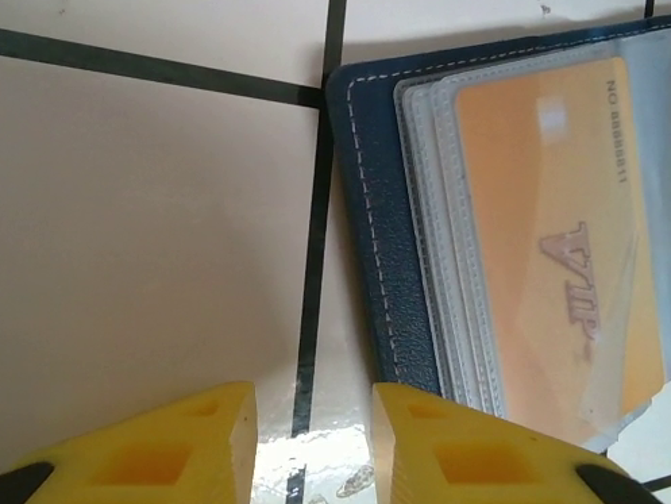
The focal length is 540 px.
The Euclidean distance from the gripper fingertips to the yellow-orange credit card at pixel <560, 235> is 2.7 inches.
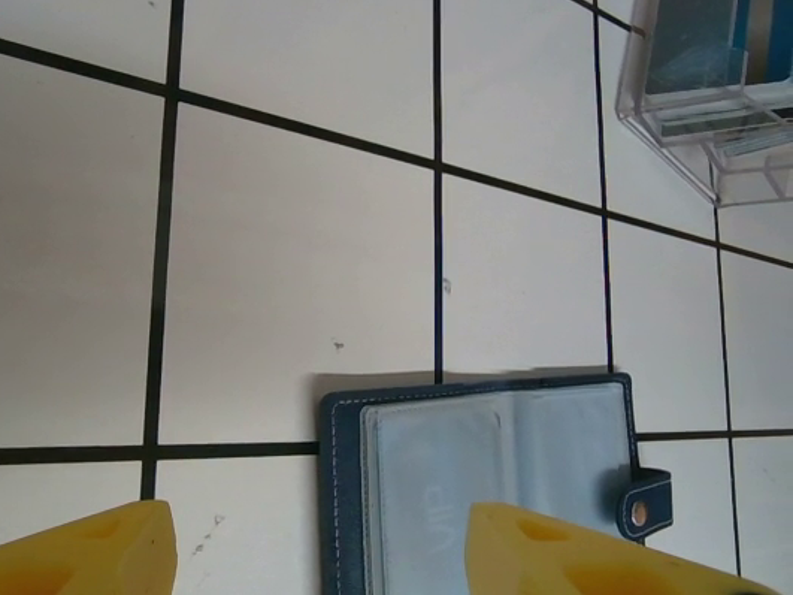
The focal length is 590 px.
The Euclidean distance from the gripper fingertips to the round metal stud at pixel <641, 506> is 7.6 inches.
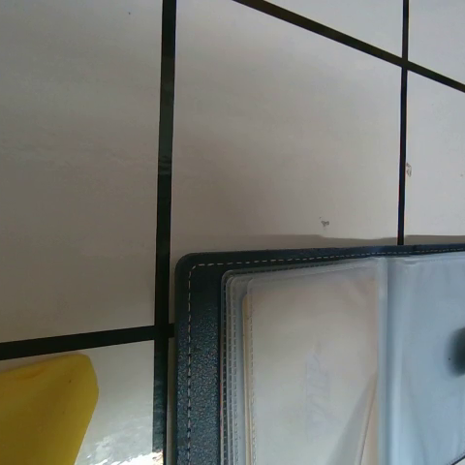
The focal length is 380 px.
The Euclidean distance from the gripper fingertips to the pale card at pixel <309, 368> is 1.2 inches.
